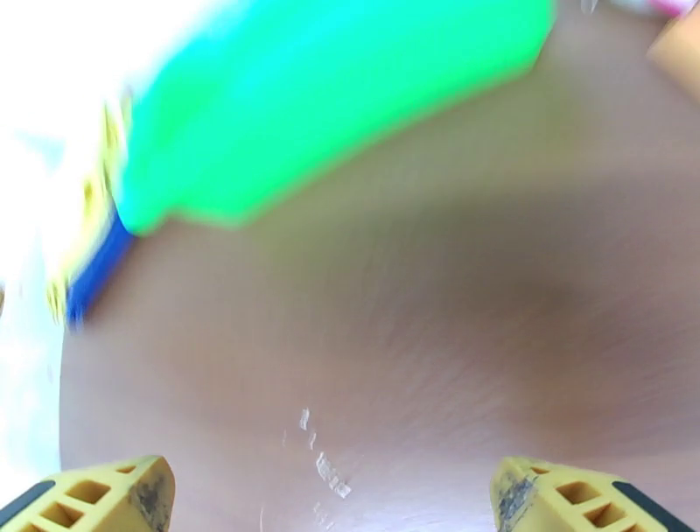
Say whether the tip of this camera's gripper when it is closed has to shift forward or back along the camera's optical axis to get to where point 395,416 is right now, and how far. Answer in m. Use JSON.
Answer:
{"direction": "forward", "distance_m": 0.100}

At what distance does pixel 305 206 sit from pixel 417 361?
137 millimetres

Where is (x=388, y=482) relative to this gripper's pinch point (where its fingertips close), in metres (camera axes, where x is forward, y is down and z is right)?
(0.091, 0.057, 0.022)

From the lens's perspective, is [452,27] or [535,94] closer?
[452,27]

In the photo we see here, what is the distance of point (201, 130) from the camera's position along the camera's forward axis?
178 millimetres

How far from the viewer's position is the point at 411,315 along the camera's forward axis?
199 mm

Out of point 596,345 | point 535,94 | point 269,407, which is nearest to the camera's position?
point 596,345

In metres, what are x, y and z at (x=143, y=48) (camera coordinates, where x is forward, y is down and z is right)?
(0.401, -0.372, -0.308)

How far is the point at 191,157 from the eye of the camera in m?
0.193

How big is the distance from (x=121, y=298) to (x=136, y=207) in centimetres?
24.4

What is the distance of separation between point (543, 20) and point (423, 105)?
10.6 centimetres

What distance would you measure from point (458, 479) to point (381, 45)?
0.735 ft

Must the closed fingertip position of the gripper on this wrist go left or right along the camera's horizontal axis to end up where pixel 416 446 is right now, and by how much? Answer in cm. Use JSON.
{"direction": "right", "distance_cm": 3.6}

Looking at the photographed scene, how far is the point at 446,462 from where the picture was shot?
168 mm

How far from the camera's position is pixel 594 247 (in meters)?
0.152

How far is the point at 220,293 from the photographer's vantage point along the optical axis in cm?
29.0

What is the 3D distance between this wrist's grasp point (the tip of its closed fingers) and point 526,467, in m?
0.047

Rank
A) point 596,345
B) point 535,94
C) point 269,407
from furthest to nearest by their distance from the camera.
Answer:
point 269,407
point 535,94
point 596,345

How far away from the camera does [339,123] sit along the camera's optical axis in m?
0.215

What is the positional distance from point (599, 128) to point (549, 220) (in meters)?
0.073

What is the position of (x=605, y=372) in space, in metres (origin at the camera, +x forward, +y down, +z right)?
(0.136, 0.039, 0.124)

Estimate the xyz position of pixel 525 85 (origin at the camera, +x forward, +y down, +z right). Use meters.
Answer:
(0.188, -0.134, 0.119)

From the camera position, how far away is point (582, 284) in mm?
152

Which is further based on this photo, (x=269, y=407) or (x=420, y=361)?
(x=269, y=407)

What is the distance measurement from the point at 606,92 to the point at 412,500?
0.888 feet

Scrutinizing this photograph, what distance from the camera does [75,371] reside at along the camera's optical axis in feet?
1.550
